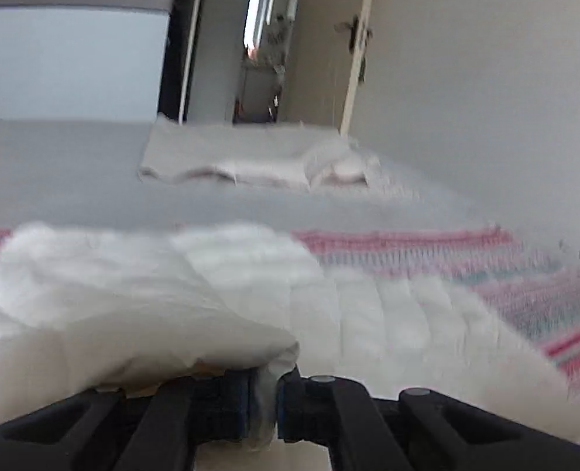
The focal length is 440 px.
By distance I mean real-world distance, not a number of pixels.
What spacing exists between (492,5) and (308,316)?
1.652 meters

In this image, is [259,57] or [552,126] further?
[259,57]

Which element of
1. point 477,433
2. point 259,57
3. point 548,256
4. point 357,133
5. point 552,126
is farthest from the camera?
point 259,57

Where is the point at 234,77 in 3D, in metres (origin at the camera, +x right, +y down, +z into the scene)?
(-0.478, -1.410, 3.676)

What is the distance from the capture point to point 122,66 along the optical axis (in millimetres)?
1774

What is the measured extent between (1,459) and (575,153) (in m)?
1.534

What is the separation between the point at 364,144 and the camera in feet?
6.928

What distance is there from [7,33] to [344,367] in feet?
6.745

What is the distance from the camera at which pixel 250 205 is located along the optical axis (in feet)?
2.059

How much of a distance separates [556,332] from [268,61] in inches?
174.96

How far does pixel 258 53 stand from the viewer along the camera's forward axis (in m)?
4.223

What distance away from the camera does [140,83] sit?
1.839 metres

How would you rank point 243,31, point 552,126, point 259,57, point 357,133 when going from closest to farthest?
point 552,126, point 357,133, point 243,31, point 259,57

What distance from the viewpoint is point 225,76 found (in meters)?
3.629

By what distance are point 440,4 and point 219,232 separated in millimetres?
1736

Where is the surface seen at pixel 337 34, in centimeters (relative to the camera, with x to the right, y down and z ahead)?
(26.3, -106.4, 212.8)

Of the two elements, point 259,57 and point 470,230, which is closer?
point 470,230

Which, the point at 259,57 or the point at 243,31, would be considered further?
the point at 259,57

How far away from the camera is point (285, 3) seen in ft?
13.949

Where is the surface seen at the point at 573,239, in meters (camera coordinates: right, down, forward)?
(0.936, 0.000, 1.210)

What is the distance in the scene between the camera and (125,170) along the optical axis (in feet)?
2.300

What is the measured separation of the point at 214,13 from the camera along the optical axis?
11.034ft

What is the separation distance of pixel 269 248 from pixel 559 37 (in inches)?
55.90
